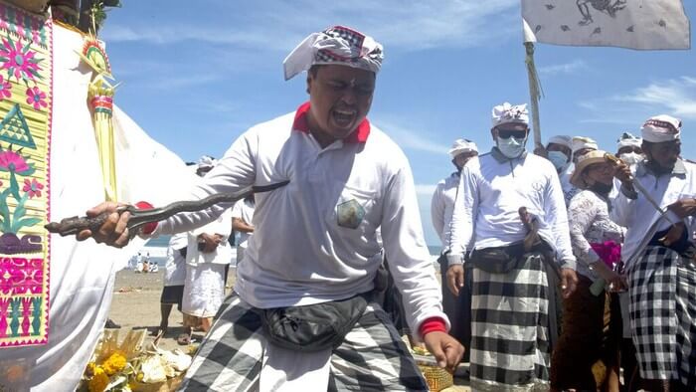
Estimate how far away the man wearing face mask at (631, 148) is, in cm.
769.5
